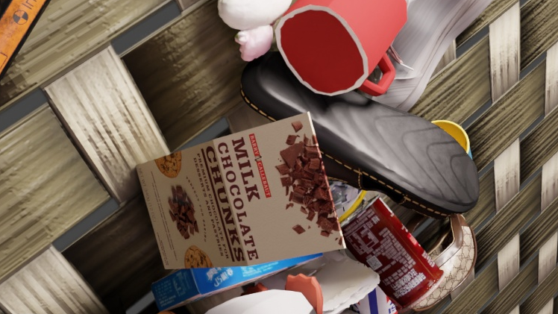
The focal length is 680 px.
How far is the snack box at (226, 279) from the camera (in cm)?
68.8
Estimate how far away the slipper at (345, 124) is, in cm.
65.9
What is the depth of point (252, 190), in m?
0.502
